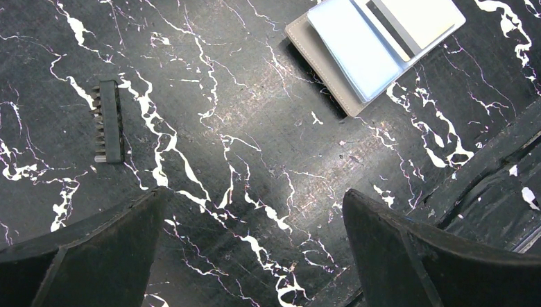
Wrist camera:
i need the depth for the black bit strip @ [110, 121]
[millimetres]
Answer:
I'd say 270 mm.
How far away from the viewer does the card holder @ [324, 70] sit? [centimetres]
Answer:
It's roughly 28.0 cm from the lens.
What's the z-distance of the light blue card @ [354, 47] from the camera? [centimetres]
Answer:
The camera is 28.7 cm from the light blue card @ [354, 47].
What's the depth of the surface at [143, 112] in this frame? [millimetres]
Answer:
That's 281 mm.
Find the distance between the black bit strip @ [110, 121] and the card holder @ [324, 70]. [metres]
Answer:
I get 0.203 m.
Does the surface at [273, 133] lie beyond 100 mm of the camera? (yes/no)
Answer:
yes
